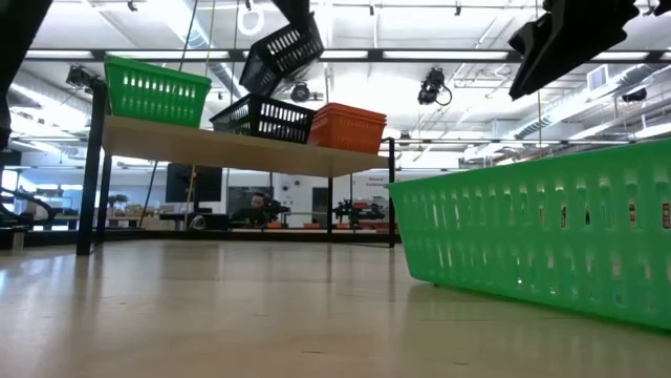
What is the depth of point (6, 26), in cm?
37.4
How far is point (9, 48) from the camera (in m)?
0.385
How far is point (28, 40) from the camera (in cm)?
40.1
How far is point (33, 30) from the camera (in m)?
0.401
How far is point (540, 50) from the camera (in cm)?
33.8
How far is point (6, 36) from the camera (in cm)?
37.8
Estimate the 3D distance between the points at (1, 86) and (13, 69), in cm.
2.3
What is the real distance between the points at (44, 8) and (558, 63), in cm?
55.9
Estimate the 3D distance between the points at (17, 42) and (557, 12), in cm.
56.3
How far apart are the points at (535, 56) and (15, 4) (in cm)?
55.3
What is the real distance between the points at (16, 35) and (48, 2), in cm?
5.5
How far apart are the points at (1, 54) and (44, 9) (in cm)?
7.2
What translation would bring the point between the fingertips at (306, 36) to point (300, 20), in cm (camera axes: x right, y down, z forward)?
-0.7, -1.1, -2.4
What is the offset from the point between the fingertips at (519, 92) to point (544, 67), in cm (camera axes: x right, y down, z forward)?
1.0, -1.6, -2.3
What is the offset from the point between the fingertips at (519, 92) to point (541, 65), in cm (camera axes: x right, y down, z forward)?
0.7, -1.8, -2.3
